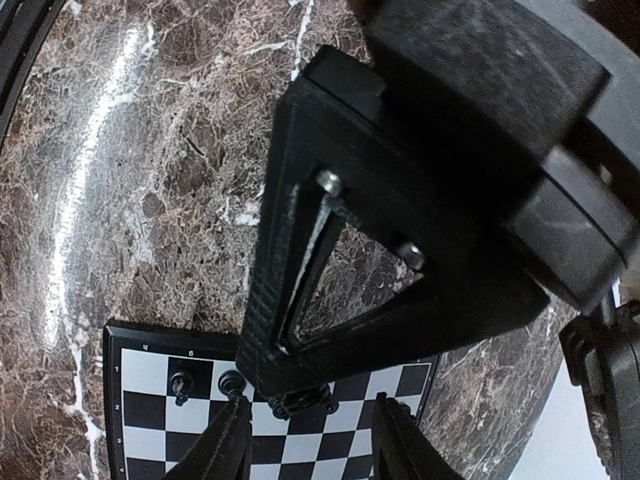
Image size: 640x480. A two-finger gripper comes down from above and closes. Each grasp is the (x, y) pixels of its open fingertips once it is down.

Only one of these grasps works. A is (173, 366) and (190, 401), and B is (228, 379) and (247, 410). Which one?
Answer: A

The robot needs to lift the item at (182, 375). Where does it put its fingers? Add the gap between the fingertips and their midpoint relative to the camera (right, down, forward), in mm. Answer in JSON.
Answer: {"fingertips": [[159, 382], [207, 384]], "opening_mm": 33, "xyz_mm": [-85, 96, 206]}

